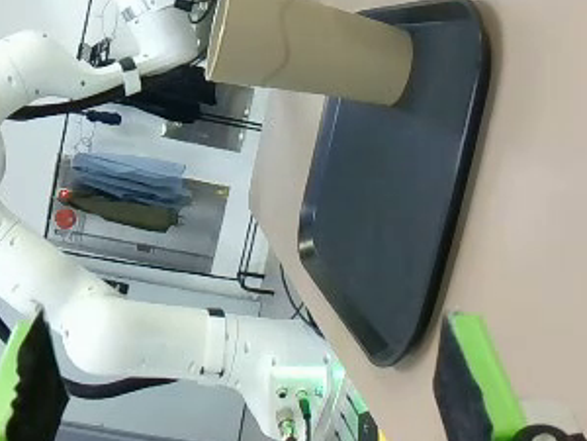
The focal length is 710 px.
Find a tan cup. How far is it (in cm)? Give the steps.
Position in the image: (274, 38)
Edge pixels: (305, 90), (317, 3)
Size in the image = √((317 − 305)² + (90 − 3)²) = 88 px
True size ≈ 6.9 cm
Depth = focal length × true size / size in the image = 710 × 6.9 / 88 = 55.7 cm
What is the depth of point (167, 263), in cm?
437.5
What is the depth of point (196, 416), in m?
4.435
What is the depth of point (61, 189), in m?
4.179
